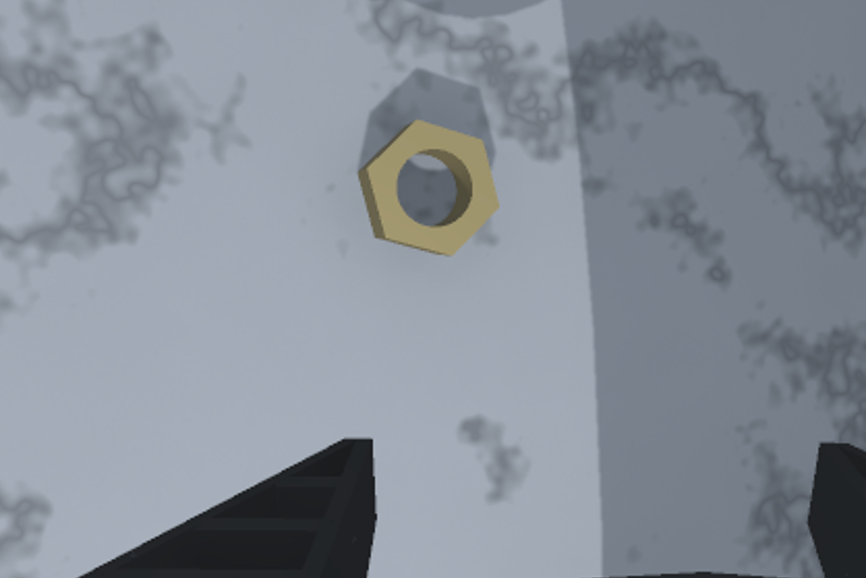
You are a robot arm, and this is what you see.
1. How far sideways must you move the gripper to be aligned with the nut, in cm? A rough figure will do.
left: 2 cm
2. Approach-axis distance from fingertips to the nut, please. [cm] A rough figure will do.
approx. 10 cm
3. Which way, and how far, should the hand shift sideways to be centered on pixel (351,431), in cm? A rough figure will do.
left: 5 cm
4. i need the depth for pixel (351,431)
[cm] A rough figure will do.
approx. 21 cm
